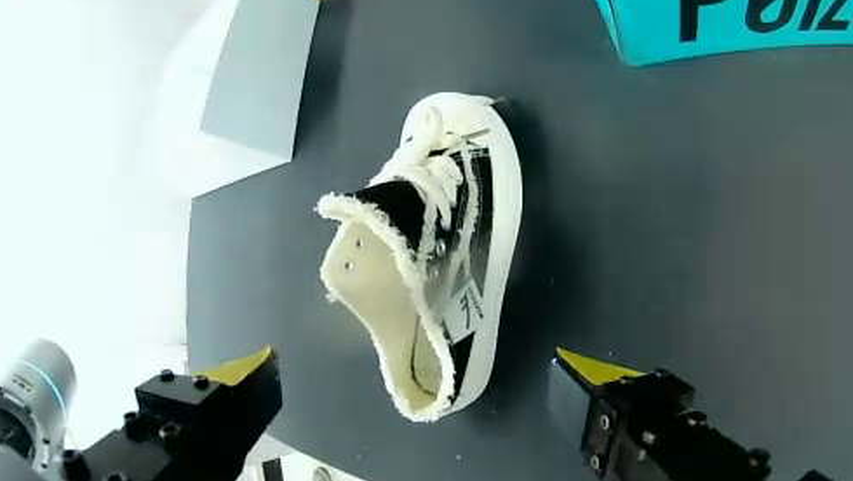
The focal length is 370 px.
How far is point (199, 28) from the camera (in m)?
0.501
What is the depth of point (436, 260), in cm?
21.8
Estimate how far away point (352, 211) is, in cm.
19.9
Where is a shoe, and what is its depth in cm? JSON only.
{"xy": [420, 253], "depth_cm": 20.5}
